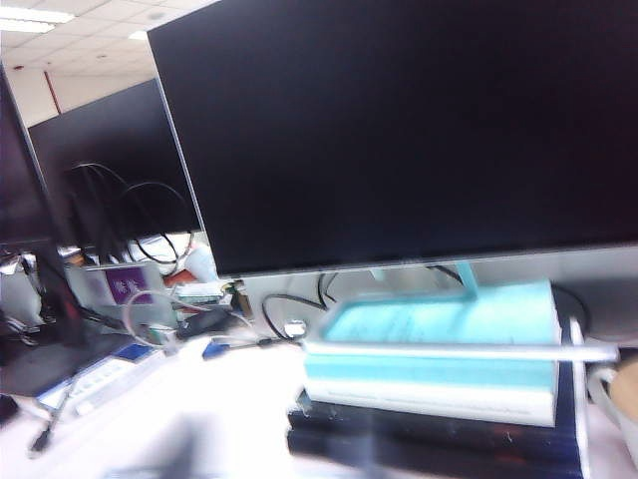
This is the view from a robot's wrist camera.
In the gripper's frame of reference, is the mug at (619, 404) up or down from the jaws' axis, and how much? Down by 220mm.
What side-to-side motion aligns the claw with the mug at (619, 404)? Right by 240mm.
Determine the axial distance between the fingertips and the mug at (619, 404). Roughly 182mm.
